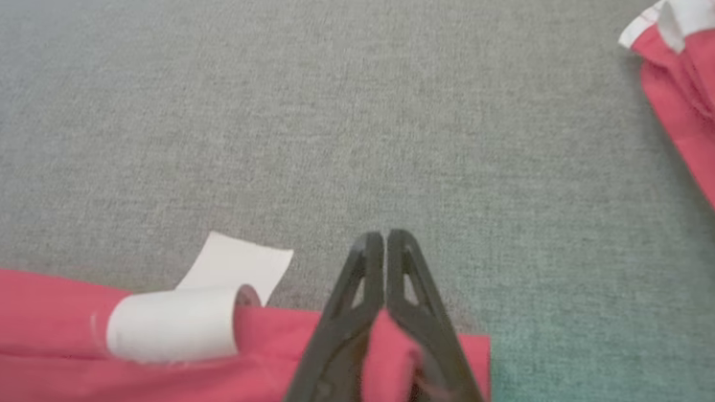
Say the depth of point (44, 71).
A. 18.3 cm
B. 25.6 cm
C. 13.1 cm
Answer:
B. 25.6 cm
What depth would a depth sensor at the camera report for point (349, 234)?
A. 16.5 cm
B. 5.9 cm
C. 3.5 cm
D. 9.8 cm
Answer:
A. 16.5 cm
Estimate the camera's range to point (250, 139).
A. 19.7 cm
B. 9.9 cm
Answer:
A. 19.7 cm
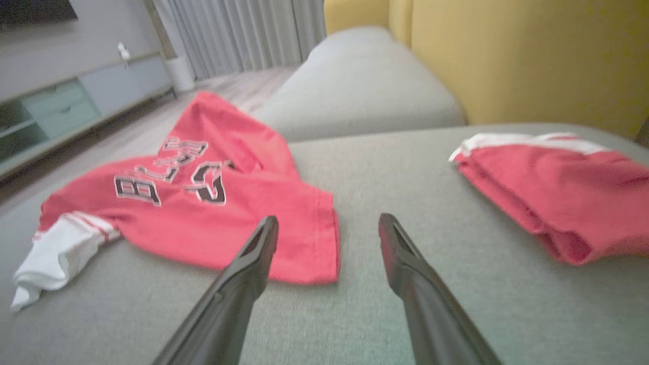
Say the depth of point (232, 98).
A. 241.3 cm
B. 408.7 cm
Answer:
A. 241.3 cm
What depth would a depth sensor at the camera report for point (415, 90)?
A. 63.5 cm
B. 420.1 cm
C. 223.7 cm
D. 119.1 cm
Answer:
A. 63.5 cm
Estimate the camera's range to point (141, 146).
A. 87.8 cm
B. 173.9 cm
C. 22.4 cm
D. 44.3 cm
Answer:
B. 173.9 cm
